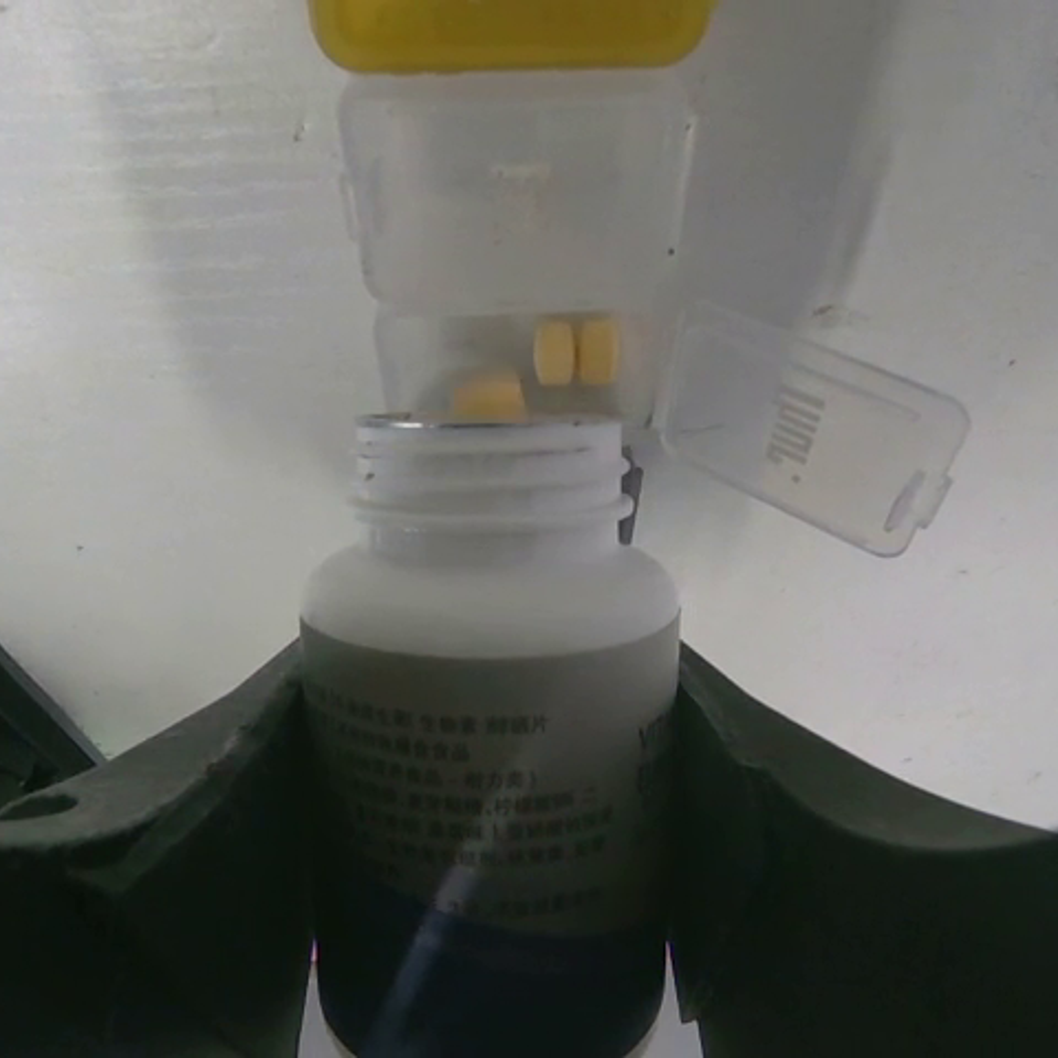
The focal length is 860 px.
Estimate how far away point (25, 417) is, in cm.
15.5
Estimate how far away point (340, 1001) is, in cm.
10.9
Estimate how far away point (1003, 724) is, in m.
0.26
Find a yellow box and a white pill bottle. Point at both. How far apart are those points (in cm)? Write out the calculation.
Yellow box: at (362, 34), depth ≈ 8.4 cm
White pill bottle: at (490, 649), depth ≈ 9.3 cm
Offset in the image plane ≈ 6.3 cm
Depth offset = 9.3 - 8.4 = 0.9 cm
Distance = sqrt(offset in the image plane^2 + depth offset^2) = sqrt(6.3^2 + 0.9^2) = 6.4 cm
